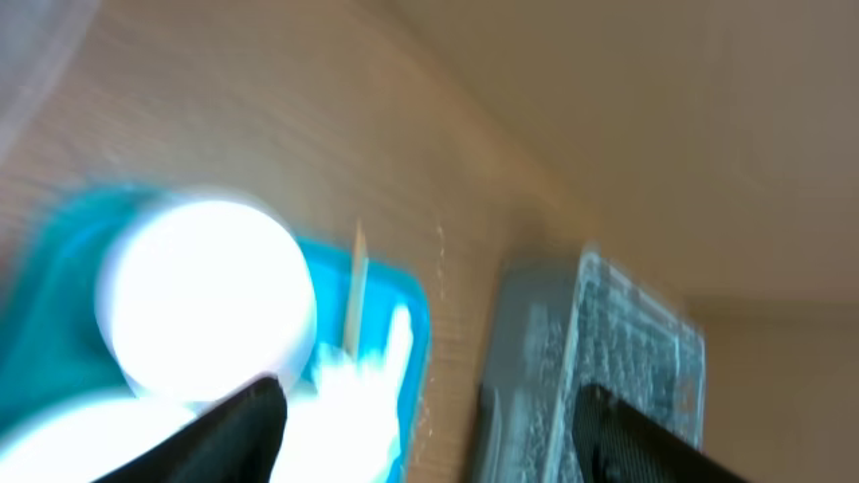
Q1. In the approach direction, what's the distance between the fingertips and the teal tray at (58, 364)?
A1. Around 11.9 cm to go.

Q2. lateral delta fingertips to the teal tray
A2. It's 21.3 cm to the left.

